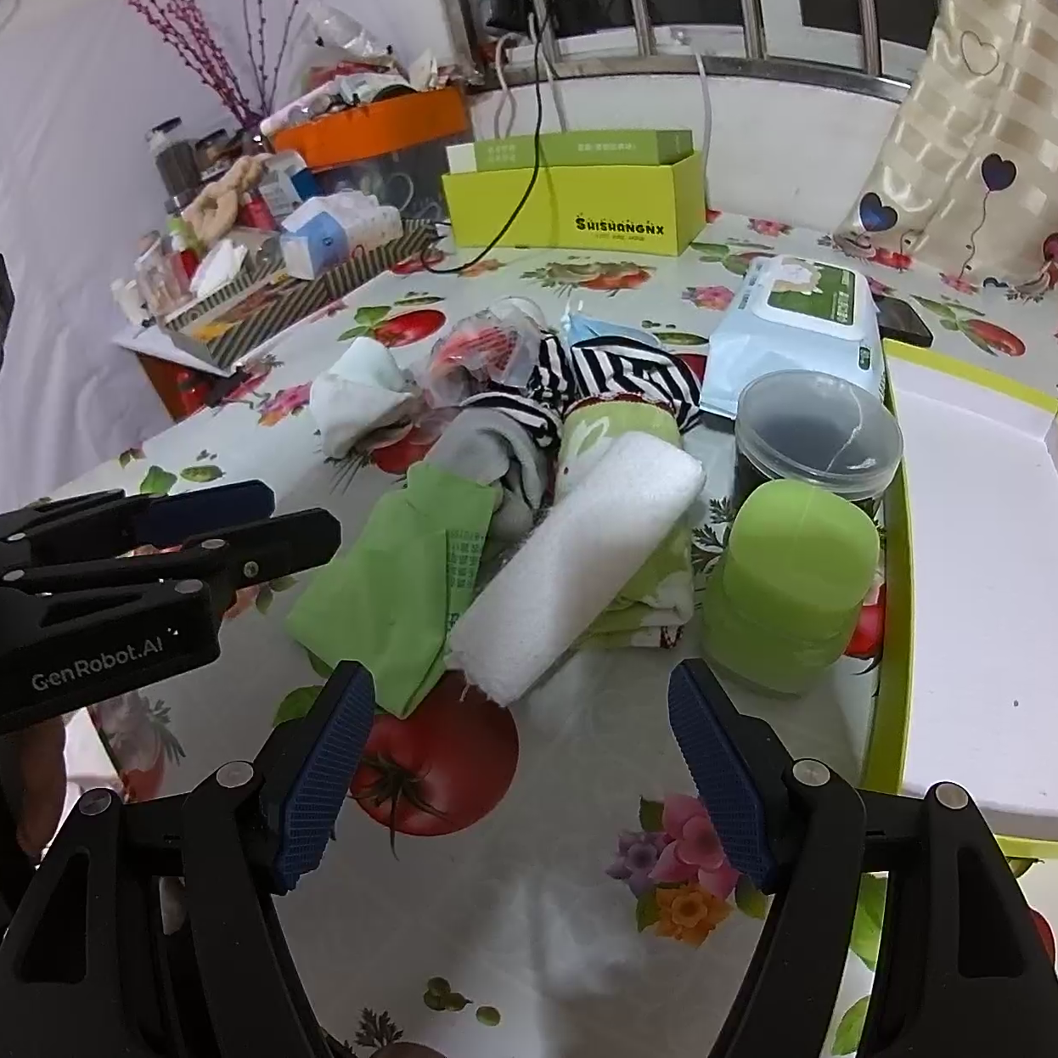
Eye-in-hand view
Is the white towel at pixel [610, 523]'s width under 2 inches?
yep
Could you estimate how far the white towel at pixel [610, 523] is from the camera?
6.4 inches
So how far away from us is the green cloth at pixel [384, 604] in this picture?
8.5 inches
